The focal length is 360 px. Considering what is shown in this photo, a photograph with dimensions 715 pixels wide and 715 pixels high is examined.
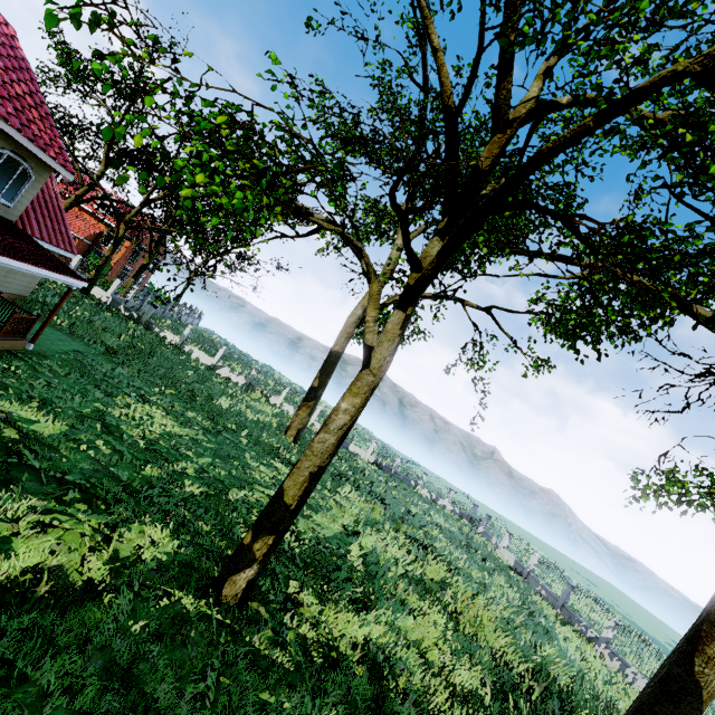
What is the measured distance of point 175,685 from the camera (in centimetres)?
548

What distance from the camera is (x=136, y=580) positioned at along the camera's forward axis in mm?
6730

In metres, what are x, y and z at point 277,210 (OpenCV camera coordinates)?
(-1.77, -3.26, 7.93)

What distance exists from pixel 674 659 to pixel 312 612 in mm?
7636

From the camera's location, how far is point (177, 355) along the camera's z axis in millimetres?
25000

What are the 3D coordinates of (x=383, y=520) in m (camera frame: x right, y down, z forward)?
(1.46, 9.03, 19.86)

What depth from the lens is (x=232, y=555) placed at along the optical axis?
26.0ft

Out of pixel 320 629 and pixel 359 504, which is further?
pixel 359 504

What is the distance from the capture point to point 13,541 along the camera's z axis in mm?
6062

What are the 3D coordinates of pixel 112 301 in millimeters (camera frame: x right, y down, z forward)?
(-19774, -4549, 28828)

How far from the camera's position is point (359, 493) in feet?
69.3

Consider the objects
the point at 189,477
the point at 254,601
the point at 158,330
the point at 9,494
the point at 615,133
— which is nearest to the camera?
the point at 9,494

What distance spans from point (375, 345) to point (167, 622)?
269 inches

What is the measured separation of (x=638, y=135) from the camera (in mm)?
8234

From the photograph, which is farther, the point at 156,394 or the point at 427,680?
the point at 156,394

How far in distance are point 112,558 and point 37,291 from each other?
19776mm

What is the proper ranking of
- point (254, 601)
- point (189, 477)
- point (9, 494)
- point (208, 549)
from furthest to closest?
point (189, 477)
point (208, 549)
point (254, 601)
point (9, 494)

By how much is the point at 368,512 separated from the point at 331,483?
2.66 meters

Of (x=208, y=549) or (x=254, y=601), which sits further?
(x=208, y=549)

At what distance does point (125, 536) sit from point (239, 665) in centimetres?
354

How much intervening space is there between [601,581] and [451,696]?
85.7m

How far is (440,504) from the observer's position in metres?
34.8

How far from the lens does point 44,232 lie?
15.8 m
